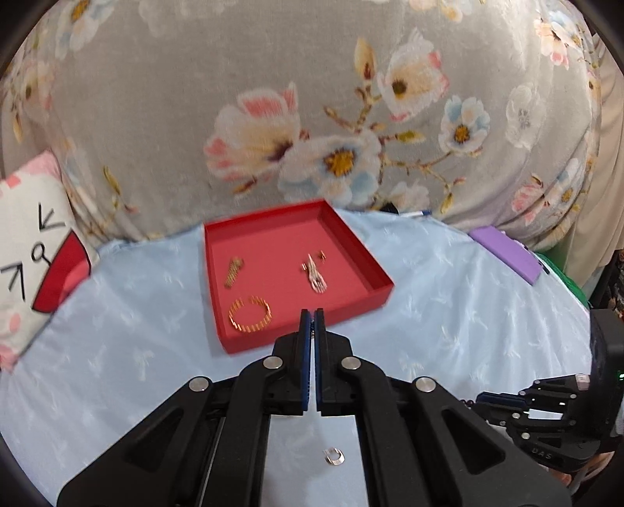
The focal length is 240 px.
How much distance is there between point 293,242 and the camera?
1.474ft

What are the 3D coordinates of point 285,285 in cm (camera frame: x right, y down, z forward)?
(-4.2, 5.0, 37.5)

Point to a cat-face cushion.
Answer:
[31, 242]

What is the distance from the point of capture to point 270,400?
6.5 centimetres

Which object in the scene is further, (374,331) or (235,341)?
(374,331)

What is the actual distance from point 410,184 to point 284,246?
1.121 feet

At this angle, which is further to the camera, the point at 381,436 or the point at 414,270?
the point at 414,270

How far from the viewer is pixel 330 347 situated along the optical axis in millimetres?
91

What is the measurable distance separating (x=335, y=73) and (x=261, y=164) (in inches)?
8.73

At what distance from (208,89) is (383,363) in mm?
489

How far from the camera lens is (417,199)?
0.57 metres

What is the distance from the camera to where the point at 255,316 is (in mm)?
327

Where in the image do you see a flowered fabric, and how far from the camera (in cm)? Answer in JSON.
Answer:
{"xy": [312, 98], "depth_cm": 35.3}

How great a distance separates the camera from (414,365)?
0.901 ft

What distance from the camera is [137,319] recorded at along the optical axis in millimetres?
289

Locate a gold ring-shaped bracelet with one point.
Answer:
(250,314)

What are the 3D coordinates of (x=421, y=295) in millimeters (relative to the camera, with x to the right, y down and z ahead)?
(189, 73, 383)

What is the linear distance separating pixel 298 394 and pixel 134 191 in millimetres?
506

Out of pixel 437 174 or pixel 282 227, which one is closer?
pixel 282 227

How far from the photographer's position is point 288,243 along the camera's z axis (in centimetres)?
44.7

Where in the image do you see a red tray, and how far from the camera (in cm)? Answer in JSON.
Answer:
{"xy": [380, 291], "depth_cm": 31.3}

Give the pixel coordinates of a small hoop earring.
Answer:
(334, 455)

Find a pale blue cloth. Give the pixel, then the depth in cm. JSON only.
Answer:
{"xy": [468, 312], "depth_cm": 34.7}
